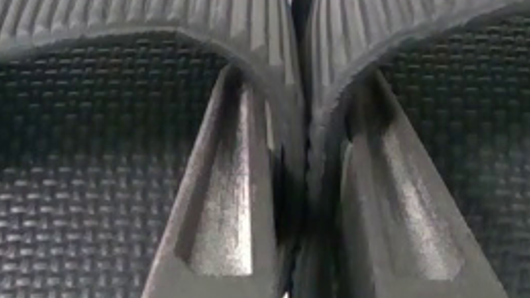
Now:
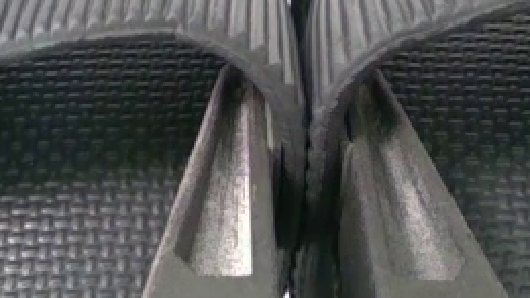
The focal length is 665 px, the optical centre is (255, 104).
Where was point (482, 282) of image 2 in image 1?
on the gripper
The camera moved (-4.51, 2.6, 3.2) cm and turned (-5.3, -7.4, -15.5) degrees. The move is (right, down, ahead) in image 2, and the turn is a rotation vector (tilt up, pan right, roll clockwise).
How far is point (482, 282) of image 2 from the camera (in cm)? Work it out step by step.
Match in image 1: it moves with the camera, so can't triangulate
Estimated depth ≈ 6.5 cm
